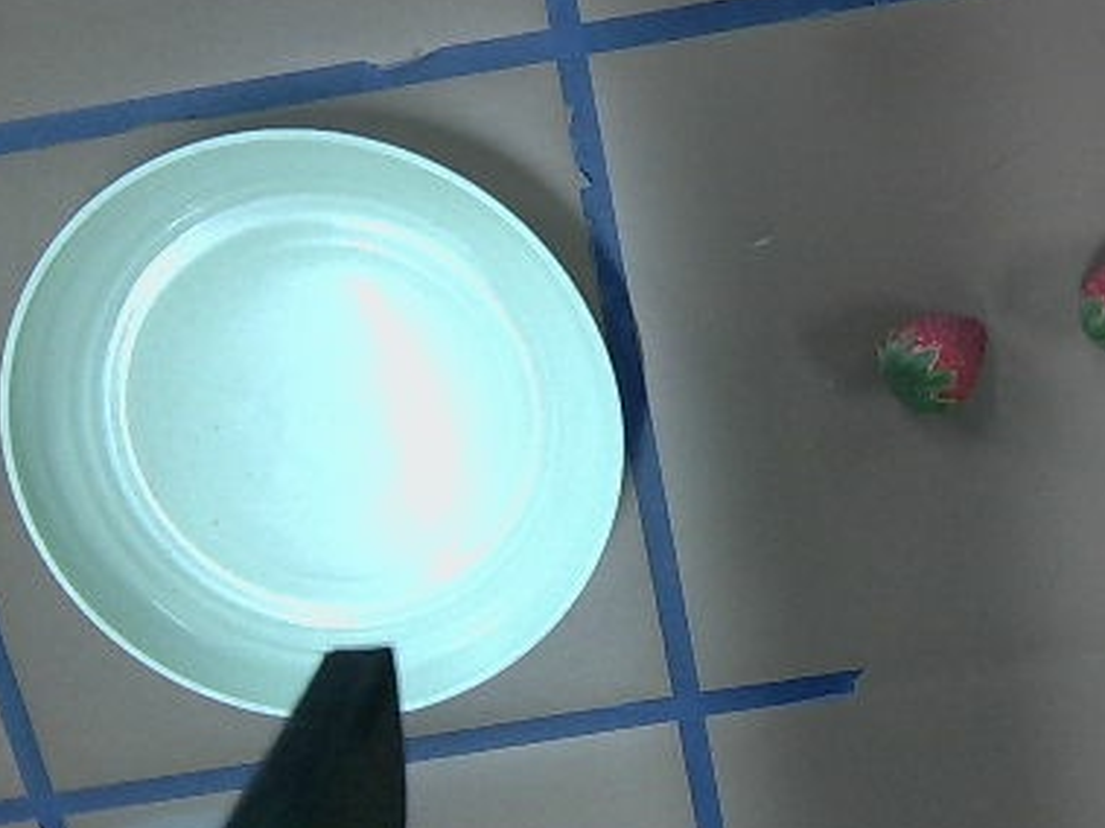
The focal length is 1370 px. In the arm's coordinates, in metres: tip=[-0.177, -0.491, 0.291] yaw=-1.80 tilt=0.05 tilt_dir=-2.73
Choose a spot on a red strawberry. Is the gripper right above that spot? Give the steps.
Red strawberry: at (928, 354)
Spot straight below the gripper: (735, 246)
Error right in the image ≈ 0.058 m
Error up in the image ≈ -0.031 m
Image right, in the arm's axes = (cos(yaw), sin(yaw)) = (cos(-1.80), sin(-1.80)) = (-0.227, -0.974)
Image up, in the arm's axes = (-sin(yaw), cos(yaw)) = (0.974, -0.227)
Move = error right × image right + error up × image up = 0.058 × (-0.227, -0.974) + (-0.031) × (0.974, -0.227) = (-0.043, -0.049) m
Target = tip + move = (-0.177, -0.491) + (-0.043, -0.049) = (-0.220, -0.540) m
Length of the move = √((-0.043)² + (-0.049)²) = 0.065 m
Lined up (within 0.02 m)? 0.065 ≥ 0.02, so no
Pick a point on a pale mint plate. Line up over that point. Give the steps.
Pale mint plate: at (313, 412)
Spot straight below the gripper: (735, 246)
Error right in the image ≈ -0.141 m
Error up in the image ≈ -0.051 m
Image right, in the arm's axes = (cos(yaw), sin(yaw)) = (cos(-1.80), sin(-1.80)) = (-0.227, -0.974)
Image up, in the arm's axes = (-sin(yaw), cos(yaw)) = (0.974, -0.227)
Move = error right × image right + error up × image up = -0.141 × (-0.227, -0.974) + (-0.051) × (0.974, -0.227) = (-0.018, 0.149) m
Target = tip + move = (-0.177, -0.491) + (-0.018, 0.149) = (-0.195, -0.342) m
Length of the move = √((-0.018)² + 0.149²) = 0.150 m
Lined up already (within 0.02 m)? 0.150 ≥ 0.02, so no
